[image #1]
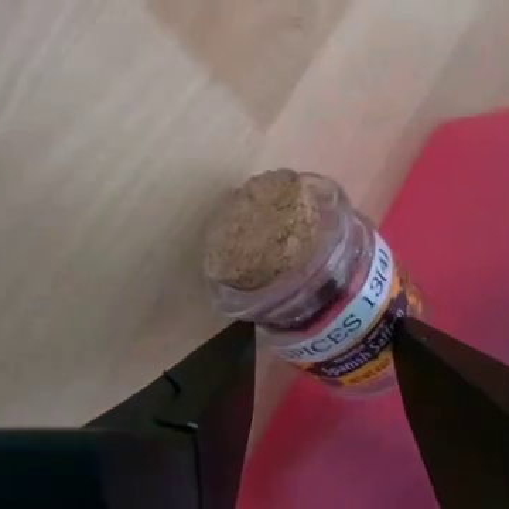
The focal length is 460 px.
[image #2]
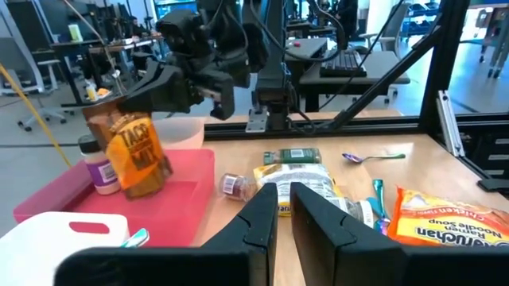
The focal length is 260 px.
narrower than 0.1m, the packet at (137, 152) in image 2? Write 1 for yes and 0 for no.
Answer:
1
